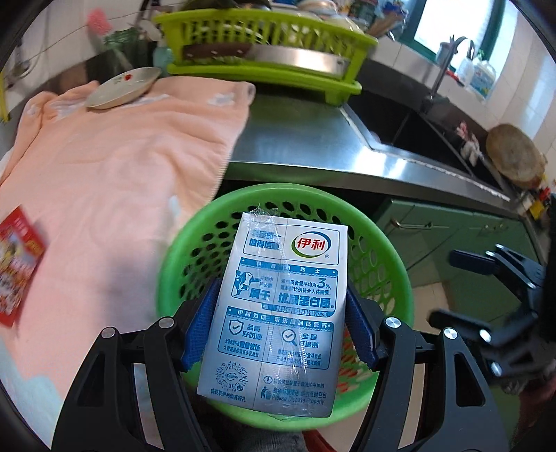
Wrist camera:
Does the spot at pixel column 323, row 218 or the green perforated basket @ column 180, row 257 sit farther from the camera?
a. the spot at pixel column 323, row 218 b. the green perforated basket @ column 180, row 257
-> a
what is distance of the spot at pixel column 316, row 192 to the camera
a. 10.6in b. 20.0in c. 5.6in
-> a
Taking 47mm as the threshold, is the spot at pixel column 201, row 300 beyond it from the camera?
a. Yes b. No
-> a
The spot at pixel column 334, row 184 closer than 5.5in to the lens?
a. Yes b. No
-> b
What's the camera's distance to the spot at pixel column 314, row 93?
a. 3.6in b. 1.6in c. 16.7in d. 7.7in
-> c
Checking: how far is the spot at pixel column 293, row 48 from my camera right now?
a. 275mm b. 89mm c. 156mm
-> a
